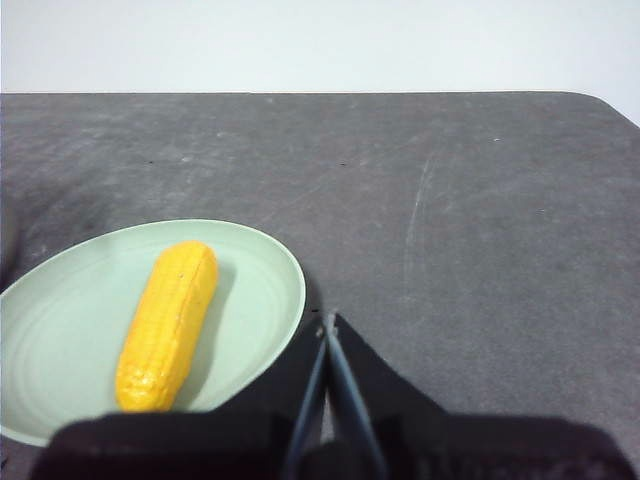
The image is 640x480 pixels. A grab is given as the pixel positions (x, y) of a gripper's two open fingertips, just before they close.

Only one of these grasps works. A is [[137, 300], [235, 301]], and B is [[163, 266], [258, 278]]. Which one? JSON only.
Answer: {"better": "A", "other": "off_balance"}

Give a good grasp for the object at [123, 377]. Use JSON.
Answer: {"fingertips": [[119, 324], [236, 323]]}

